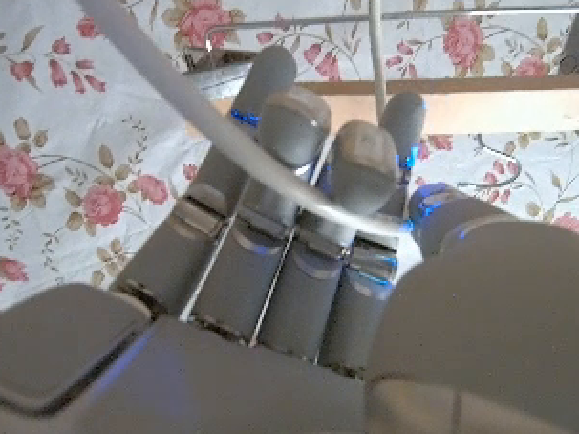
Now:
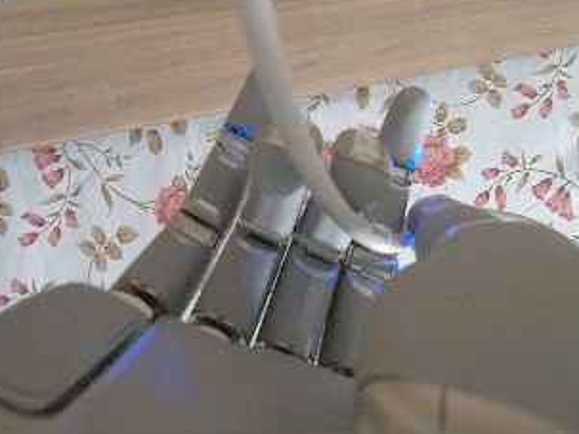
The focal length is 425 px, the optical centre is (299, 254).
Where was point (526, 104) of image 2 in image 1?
out of view
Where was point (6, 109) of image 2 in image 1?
out of view
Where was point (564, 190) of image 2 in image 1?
[332, 54]
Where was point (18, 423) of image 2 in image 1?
on the gripper
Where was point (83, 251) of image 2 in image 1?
out of view
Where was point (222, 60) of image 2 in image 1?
out of view
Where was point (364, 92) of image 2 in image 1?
out of view
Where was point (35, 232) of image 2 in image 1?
out of view
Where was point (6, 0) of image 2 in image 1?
out of view
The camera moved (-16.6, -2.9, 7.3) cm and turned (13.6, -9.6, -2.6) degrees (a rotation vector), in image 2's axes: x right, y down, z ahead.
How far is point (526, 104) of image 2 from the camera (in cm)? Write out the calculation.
Match in image 1: out of view, so can't triangulate
Depth by eye ≈ 49.5 cm
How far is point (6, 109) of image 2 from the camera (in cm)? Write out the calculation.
Match in image 1: out of view, so can't triangulate
Depth by eye ≈ 36.3 cm
